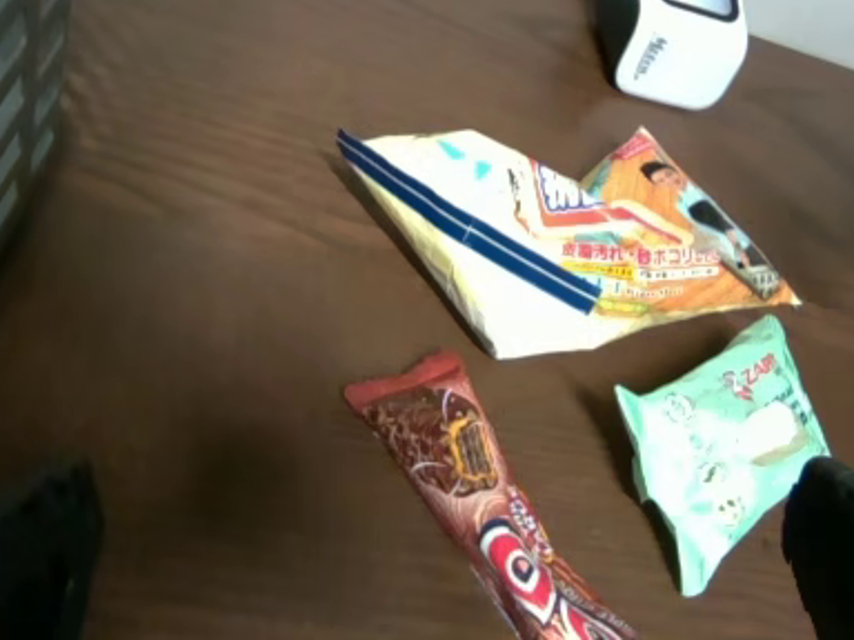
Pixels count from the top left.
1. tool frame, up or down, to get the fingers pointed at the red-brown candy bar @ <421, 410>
Down.
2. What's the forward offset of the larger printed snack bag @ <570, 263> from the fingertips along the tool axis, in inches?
7.8 in.
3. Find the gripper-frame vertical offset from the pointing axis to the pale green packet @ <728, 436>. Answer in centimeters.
Down: 13.1 cm.
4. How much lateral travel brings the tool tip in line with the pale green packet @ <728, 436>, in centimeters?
Right: 12.1 cm.
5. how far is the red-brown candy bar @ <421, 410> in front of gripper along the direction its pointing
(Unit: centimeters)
14.6 cm.
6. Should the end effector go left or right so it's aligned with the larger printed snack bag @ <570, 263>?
Right.
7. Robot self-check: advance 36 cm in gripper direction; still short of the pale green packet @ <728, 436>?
No.
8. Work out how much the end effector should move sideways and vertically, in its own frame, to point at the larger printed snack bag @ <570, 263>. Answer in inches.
Right: 2.2 in, then down: 2.7 in.
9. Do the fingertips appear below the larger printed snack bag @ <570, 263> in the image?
Yes.
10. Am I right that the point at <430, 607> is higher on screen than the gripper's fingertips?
No.
